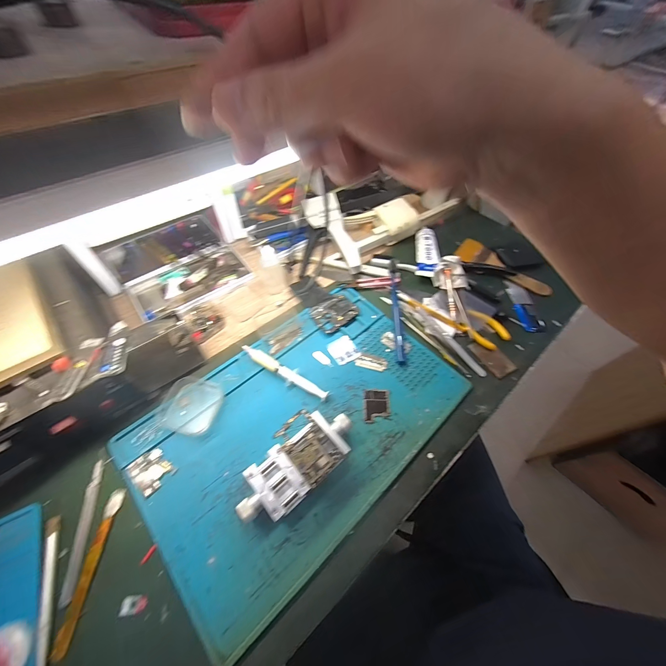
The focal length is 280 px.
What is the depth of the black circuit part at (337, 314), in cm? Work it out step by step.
Edges: (317, 326), (353, 302)
Real size across the view ≈ 6.7 cm
Apparent size = sqrt((353 - 317)^2 + (326 - 302)^2) = 43 px
Distance = focal length * real size / apparent size = 280 * 6.7 / 43 = 43.6 cm
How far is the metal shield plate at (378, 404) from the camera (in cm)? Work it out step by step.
Edges: (372, 389), (372, 422)
Real size across the view ≈ 4.2 cm
Apparent size = 422 - 389 = 33 px
Distance = focal length * real size / apparent size = 280 * 4.2 / 33 = 35.6 cm
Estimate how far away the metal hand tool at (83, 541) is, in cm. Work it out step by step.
Edges: (100, 457), (64, 608)
Real size across the view ≈ 15.8 cm
Apparent size = sqrt((100 - 64)^2 + (608 - 457)^2) = 155 px
Distance = focal length * real size / apparent size = 280 * 15.8 / 155 = 28.5 cm
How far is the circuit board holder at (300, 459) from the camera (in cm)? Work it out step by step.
Edges: (237, 516), (349, 419)
Real size across the view ≈ 15.9 cm
Apparent size = sqrt((349 - 237)^2 + (516 - 419)^2) = 148 px
Distance = focal length * real size / apparent size = 280 * 15.9 / 148 = 30.1 cm
